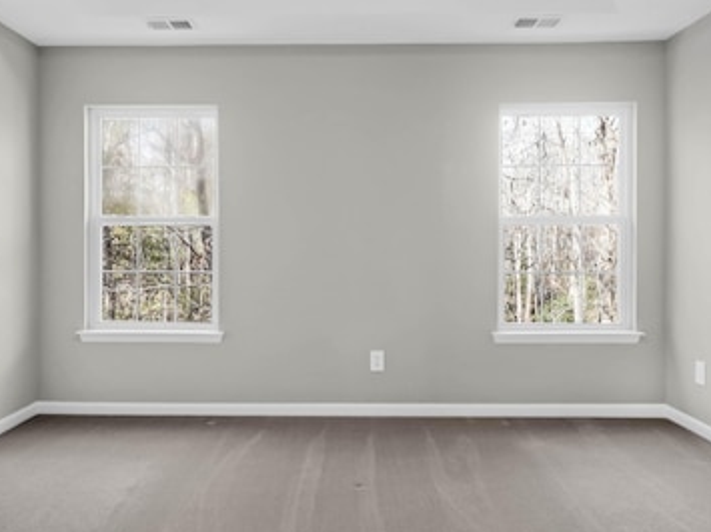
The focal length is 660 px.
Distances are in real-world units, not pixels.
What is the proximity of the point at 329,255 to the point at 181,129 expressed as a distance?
1314mm

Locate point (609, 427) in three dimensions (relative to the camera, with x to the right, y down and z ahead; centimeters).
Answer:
(156, 99, 414)

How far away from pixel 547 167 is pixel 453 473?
2.16 m

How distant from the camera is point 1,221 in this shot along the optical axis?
12.8 ft

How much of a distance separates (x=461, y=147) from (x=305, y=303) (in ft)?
4.72

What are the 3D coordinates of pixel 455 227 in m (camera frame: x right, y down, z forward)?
(0.65, -0.26, 4.33)

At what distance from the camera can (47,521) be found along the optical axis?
2.74 m

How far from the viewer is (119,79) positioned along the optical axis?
431cm

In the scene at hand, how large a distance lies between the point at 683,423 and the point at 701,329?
622 millimetres

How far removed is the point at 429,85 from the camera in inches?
169

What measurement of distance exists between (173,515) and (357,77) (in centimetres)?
283

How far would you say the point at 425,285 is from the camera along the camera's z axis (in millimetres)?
4342

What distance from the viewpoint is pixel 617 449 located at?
12.2ft

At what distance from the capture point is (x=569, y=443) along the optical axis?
3.82m

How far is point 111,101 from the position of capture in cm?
431

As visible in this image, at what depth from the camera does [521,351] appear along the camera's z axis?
4354mm

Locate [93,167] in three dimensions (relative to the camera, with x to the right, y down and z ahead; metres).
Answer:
(-1.76, -0.67, 4.40)

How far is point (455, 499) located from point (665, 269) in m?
2.30
